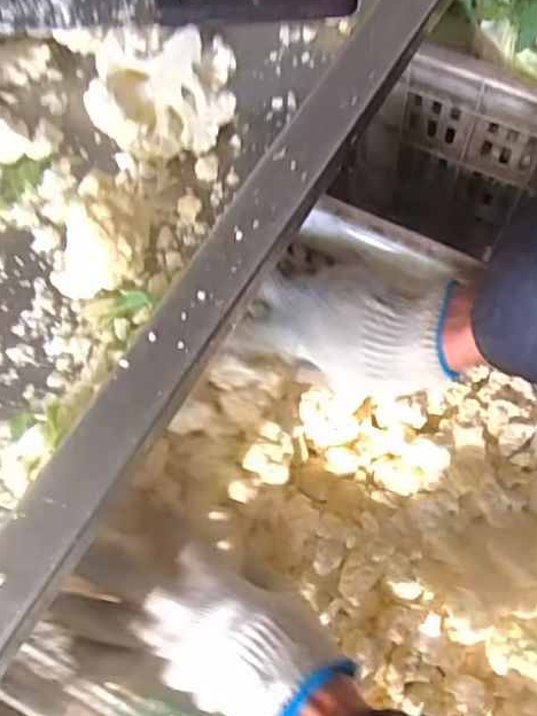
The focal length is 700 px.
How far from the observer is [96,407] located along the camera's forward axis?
0.267m

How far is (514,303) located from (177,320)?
0.678 ft

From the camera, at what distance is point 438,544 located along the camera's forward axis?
0.520 meters

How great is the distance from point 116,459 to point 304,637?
0.749 ft

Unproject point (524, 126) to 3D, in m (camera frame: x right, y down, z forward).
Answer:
(0.211, -0.190, 0.551)

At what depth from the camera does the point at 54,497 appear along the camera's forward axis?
0.260 meters

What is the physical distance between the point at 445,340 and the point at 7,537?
0.273 metres

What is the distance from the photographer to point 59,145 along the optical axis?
0.373m

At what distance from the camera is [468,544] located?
0.519 m

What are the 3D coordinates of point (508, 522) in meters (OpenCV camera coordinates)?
(0.178, 0.119, 0.508)

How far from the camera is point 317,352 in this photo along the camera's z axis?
1.529ft

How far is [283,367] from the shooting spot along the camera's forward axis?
1.727 ft

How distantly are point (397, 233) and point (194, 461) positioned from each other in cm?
22.8

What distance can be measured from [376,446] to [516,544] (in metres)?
0.131

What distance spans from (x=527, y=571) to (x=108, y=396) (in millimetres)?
353

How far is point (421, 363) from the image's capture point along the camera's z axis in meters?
0.440

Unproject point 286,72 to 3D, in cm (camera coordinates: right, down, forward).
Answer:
(1.1, -16.0, 38.3)

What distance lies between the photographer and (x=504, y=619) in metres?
0.497
